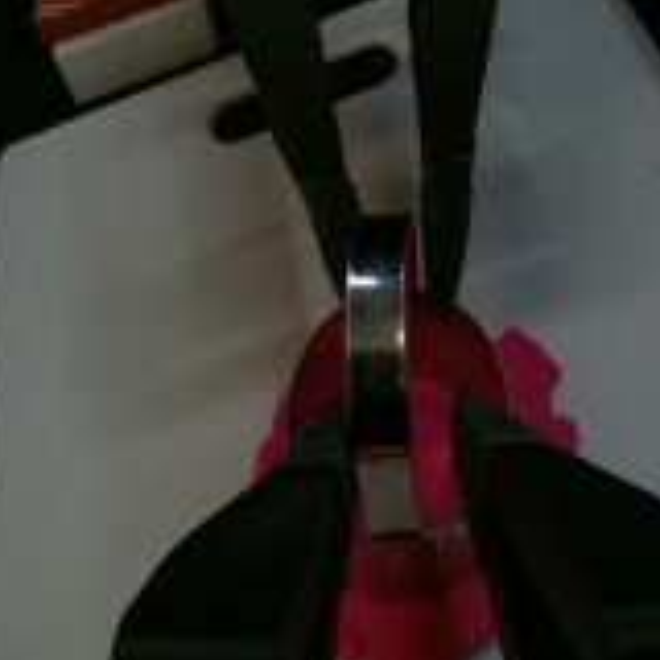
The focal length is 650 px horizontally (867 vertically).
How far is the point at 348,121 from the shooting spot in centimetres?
27.3

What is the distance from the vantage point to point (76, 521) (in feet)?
0.695

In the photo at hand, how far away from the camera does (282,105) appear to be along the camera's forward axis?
0.164 metres

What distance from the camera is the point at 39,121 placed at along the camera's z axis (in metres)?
0.311

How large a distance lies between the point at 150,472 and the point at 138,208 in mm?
94

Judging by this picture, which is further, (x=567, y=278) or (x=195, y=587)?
(x=567, y=278)

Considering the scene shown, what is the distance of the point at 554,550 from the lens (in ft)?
0.277

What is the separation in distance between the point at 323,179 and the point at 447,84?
0.118 feet

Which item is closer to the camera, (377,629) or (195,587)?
(195,587)

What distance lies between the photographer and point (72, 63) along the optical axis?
289mm

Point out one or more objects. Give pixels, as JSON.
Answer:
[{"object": "dough", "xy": [517, 377]}]

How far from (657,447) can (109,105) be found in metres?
0.255

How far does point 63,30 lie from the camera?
285mm

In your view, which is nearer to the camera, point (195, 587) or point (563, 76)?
point (195, 587)

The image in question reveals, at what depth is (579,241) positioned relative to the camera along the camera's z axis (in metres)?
0.227

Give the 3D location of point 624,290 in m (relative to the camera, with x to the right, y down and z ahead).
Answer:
(0.100, -0.010, 0.214)

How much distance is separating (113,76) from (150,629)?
261 millimetres

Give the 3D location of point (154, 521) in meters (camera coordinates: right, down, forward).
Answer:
(-0.055, 0.046, 0.207)
